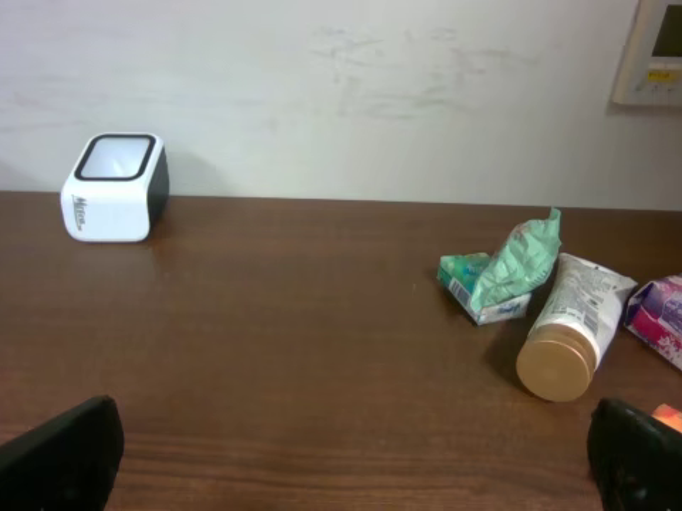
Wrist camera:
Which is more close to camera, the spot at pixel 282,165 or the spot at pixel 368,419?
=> the spot at pixel 368,419
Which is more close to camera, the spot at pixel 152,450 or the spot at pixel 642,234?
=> the spot at pixel 152,450
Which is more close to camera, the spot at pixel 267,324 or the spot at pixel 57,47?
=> the spot at pixel 267,324
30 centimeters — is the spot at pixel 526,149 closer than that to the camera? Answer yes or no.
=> no
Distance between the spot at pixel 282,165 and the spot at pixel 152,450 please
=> roughly 41 centimeters
